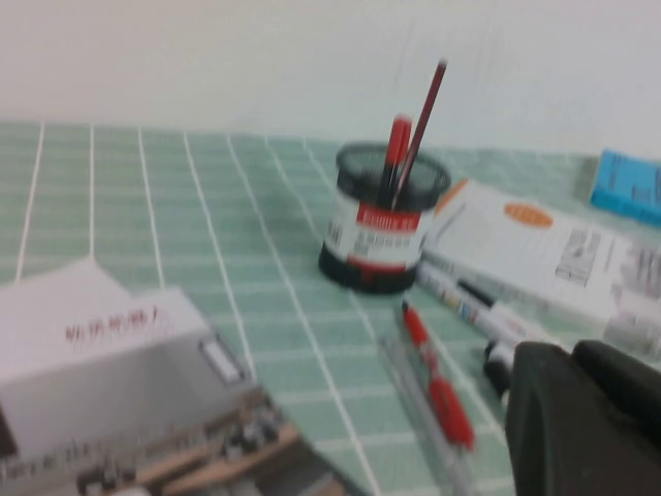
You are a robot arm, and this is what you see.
the point at (538, 114) camera depth: 35.6 in
farther from camera (the point at (73, 394) vs the pen holder @ (381, 222)): the pen holder @ (381, 222)
the point at (351, 411) camera depth: 16.8 in
true distance the pen holder @ (381, 222) to the point at (640, 192): 18.5 in
depth reading for the point at (285, 195): 27.7 in
point-to-point distance the point at (538, 114)–the point at (351, 411): 25.0 in
depth reading for the point at (499, 386): 17.9 in
d(the point at (285, 195), the point at (73, 394)): 14.1 in
